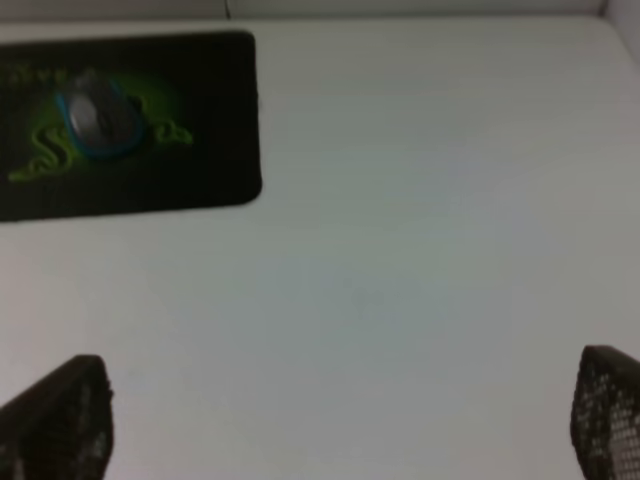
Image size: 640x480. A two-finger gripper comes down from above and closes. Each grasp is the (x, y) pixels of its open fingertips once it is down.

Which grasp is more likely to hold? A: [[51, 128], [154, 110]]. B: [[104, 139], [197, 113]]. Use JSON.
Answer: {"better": "A", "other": "finger_hits_object"}

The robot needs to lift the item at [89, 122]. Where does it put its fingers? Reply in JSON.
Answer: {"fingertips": [[57, 137], [150, 112]]}

